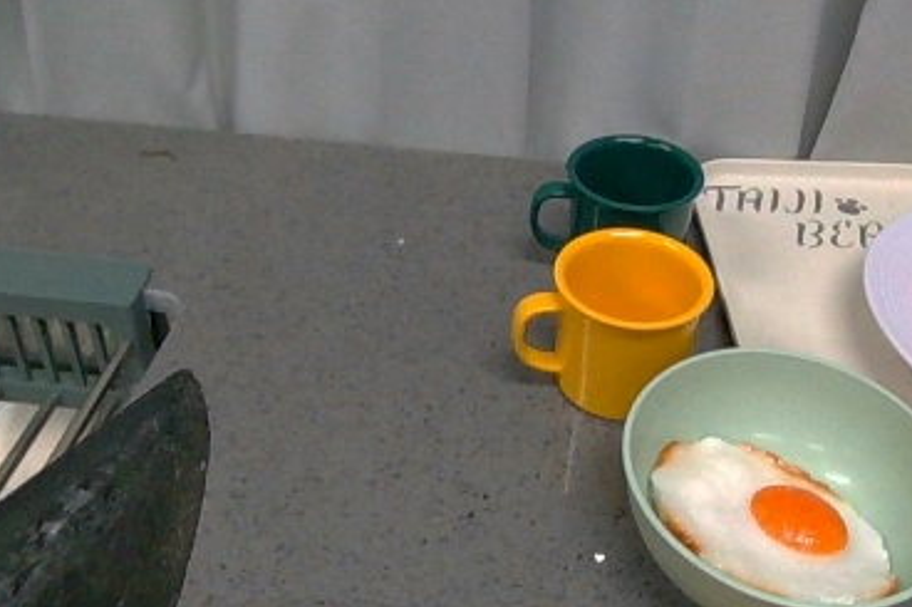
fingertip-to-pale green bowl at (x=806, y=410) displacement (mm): right by 119 / down by 227 / forward by 266
